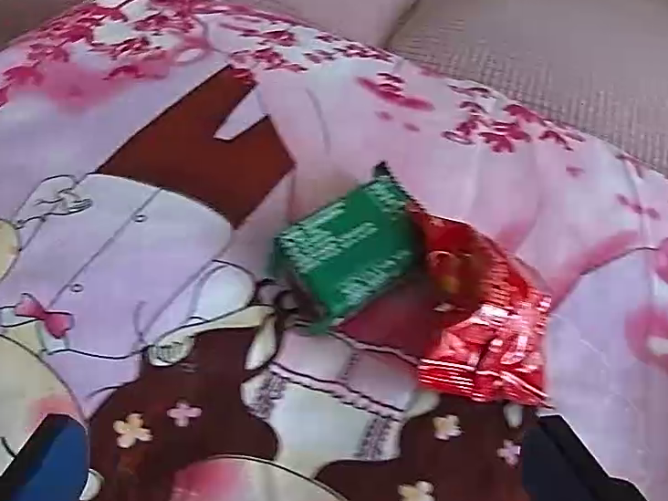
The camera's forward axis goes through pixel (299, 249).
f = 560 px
**The camera defines the axes x forward, y left, z up. What's the position of the green packet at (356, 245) relative to it in mm?**
220, -22, 8

